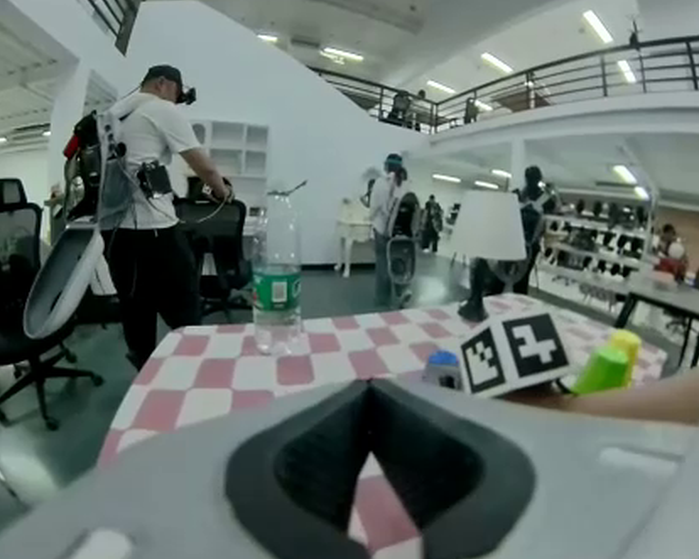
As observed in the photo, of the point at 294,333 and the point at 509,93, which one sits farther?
the point at 509,93

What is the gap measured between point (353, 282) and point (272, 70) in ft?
8.883

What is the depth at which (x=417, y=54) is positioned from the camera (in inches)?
182.90

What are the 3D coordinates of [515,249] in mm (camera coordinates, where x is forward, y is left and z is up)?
(544, -403, 68)

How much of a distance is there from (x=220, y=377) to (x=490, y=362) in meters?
0.392

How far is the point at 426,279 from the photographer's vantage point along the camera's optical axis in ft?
11.210

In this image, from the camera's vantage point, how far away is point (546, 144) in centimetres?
284.0

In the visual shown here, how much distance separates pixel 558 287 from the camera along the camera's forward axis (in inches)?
128.77

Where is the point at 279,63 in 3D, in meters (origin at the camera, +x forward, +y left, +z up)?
(2.314, 0.850, 2.494)

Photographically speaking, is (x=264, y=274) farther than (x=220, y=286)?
No

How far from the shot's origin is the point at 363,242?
10.988 feet

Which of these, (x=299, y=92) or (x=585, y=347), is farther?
(x=299, y=92)

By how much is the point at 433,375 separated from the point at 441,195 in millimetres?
6868

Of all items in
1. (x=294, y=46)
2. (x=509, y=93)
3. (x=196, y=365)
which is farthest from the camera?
(x=294, y=46)

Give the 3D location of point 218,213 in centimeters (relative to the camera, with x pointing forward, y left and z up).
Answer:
(140.9, 79.2, 38.6)

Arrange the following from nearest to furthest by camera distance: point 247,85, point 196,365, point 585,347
point 196,365
point 585,347
point 247,85

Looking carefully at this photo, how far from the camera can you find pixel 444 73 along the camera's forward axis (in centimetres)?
545.6

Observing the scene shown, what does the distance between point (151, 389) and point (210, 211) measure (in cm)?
131.9

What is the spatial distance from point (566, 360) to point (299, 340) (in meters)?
0.438

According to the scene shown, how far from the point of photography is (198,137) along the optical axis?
226.0 centimetres

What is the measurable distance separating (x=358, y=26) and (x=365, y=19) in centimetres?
30.5

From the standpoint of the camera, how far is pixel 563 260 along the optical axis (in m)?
3.214

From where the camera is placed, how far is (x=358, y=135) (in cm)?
300.3
